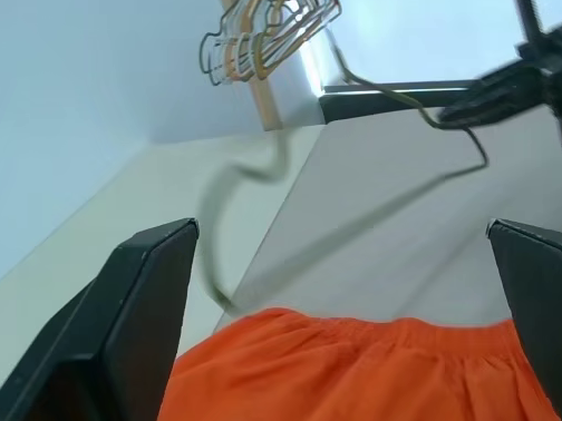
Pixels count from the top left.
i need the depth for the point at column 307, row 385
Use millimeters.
It's about 324mm away.
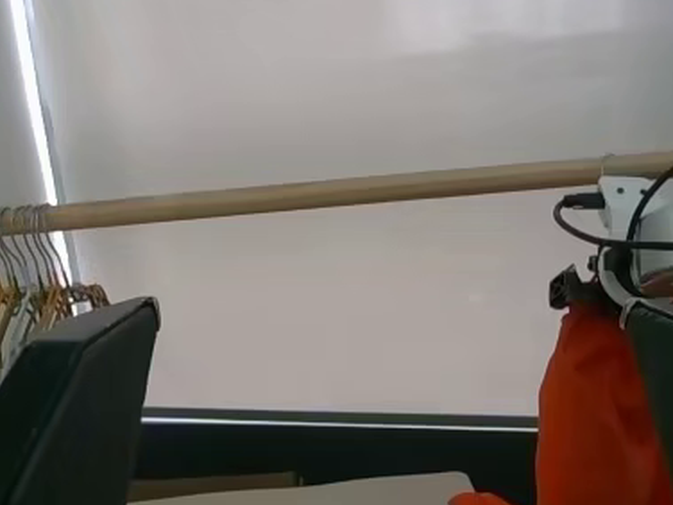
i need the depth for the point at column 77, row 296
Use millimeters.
It's about 839mm away.
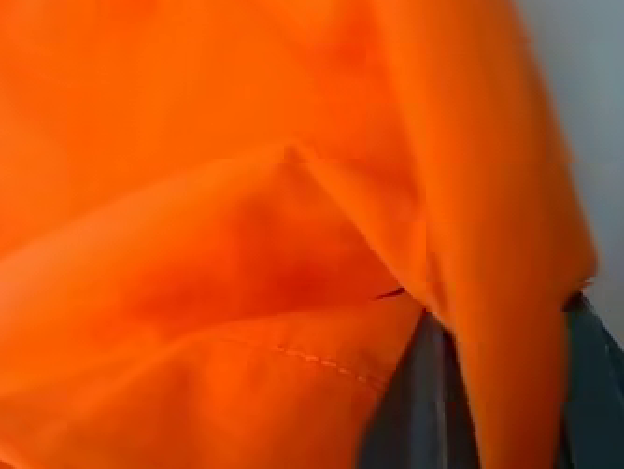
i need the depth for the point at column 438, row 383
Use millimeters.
It's about 69mm away.
